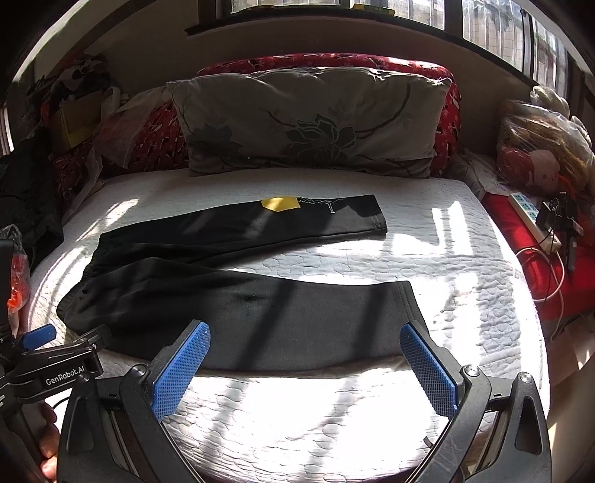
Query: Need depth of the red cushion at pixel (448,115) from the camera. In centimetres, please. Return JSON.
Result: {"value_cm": 44.1}
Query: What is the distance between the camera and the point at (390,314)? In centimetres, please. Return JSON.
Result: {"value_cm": 24.6}
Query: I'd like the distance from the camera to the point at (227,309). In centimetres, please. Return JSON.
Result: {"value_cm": 25.5}
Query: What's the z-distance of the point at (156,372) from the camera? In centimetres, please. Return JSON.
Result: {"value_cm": 6.3}
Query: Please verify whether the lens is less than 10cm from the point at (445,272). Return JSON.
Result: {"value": false}
